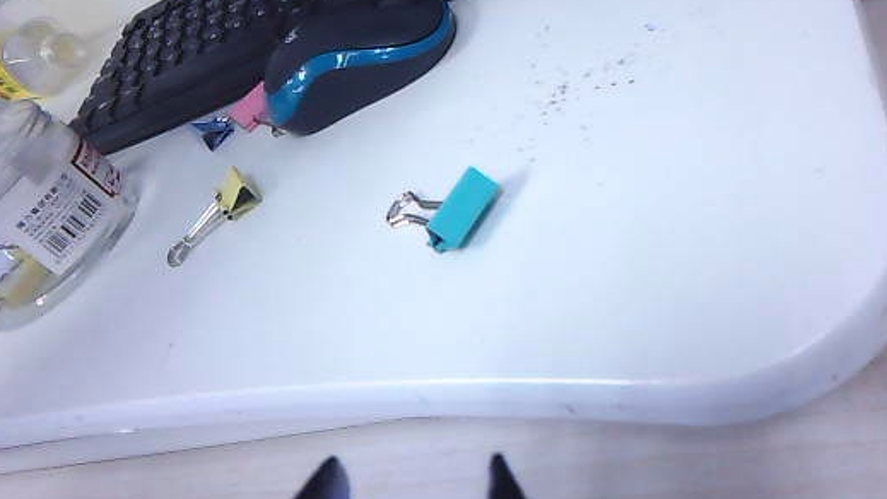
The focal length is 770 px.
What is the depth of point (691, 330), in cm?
18.5
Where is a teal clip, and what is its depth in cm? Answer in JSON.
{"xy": [455, 217], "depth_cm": 24.2}
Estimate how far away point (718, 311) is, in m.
0.184
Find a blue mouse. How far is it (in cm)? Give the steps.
Pixel: (349, 55)
Edge pixels: (267, 97), (446, 4)
Size in the image = √((446 − 267)² + (97 − 4)²) = 202 px
Actual size ≈ 9.2 cm
Distance from the camera = focal length × actual size / size in the image = 770 × 9.2 / 202 = 35.1 cm
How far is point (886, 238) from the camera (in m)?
0.175
